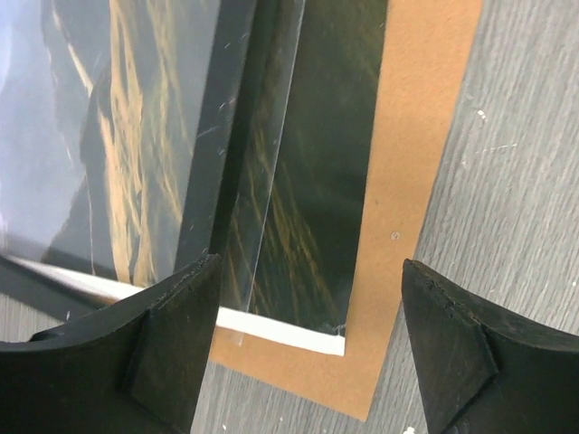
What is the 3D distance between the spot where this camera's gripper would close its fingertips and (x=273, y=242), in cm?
9.1

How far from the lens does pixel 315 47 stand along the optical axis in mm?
212

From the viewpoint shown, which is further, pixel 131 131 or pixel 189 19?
pixel 131 131

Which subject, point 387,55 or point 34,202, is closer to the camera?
point 387,55

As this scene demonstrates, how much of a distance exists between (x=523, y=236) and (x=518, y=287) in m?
0.03

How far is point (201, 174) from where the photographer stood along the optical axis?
24.2 cm

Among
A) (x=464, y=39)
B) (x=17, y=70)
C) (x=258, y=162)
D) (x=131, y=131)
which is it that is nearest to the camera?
(x=464, y=39)

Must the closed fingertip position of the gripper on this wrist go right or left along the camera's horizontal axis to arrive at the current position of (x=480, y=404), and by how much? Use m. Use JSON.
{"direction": "right", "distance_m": 0.030}

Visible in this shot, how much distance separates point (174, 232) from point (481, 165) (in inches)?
7.47

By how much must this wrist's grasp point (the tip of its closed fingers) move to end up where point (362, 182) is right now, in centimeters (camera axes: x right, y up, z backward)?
(3.2, 3.8, -6.6)

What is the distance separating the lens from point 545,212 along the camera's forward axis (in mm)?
190

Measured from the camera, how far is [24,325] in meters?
0.33

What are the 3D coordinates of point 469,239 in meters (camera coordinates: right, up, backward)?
(0.097, -0.012, -0.204)

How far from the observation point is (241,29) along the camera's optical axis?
223 millimetres

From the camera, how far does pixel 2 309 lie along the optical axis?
0.34 metres

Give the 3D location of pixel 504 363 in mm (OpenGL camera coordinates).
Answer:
(38, -26, -65)

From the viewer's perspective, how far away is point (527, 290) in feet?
0.65

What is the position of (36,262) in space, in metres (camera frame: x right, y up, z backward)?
(-0.190, -0.035, -0.307)

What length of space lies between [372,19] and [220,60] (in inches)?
3.51

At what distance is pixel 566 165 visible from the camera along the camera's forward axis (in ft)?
0.60

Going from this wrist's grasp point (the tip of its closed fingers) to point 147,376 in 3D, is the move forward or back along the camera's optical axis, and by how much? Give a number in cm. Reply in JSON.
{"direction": "back", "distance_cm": 6.2}

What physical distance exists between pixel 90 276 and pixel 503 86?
291 millimetres

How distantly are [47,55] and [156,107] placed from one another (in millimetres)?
95

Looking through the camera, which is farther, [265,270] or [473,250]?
[265,270]

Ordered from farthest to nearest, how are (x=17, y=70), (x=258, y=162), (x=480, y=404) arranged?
(x=17, y=70)
(x=258, y=162)
(x=480, y=404)

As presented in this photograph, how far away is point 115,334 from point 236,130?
168 mm

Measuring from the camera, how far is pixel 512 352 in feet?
0.20
